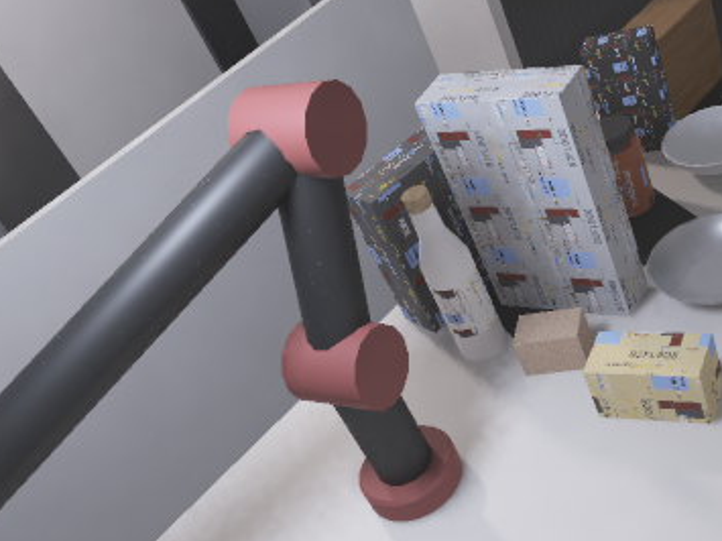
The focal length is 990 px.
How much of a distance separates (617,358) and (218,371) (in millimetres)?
794

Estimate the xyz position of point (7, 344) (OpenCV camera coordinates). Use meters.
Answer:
(-0.473, 0.102, 1.388)

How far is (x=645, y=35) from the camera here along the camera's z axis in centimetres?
127.2

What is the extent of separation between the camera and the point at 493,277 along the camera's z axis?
121.4cm

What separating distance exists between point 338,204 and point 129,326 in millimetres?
211

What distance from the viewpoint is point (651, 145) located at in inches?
53.84

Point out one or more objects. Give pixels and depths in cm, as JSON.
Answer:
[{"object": "bottle", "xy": [454, 281], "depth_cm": 111.4}, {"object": "box", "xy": [554, 340], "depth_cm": 107.8}, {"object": "bowl", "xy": [716, 139], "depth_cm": 132.2}]

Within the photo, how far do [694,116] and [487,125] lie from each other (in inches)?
17.17

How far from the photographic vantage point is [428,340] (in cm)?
125.4

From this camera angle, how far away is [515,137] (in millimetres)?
1036

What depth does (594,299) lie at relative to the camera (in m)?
1.140

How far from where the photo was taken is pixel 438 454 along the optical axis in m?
1.039

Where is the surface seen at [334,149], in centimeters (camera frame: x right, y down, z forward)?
(-2.2, -10.5, 87.9)

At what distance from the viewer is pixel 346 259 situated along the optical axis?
3.012ft
